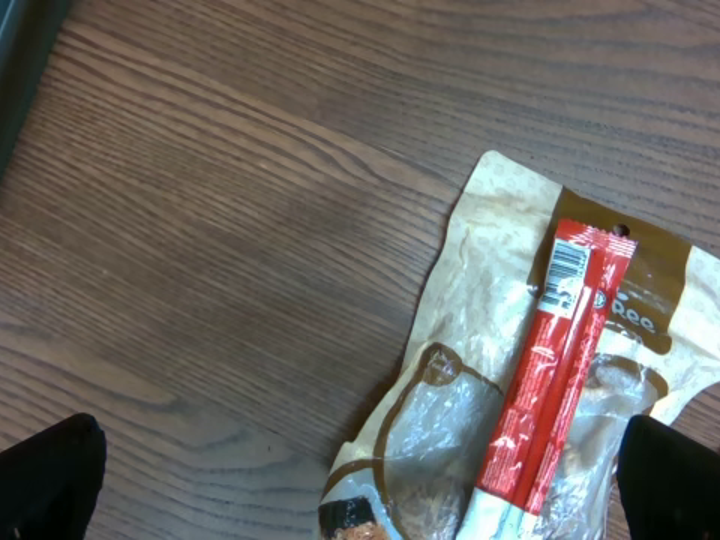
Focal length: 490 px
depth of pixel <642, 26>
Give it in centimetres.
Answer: 25 centimetres
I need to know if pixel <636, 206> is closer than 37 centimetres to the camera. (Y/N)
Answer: Y
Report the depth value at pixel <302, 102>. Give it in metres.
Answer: 0.26 metres
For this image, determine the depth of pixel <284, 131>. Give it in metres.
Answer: 0.26 metres
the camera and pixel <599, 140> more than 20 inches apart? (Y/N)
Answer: N
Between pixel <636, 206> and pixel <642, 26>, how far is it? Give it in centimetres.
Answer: 9 centimetres
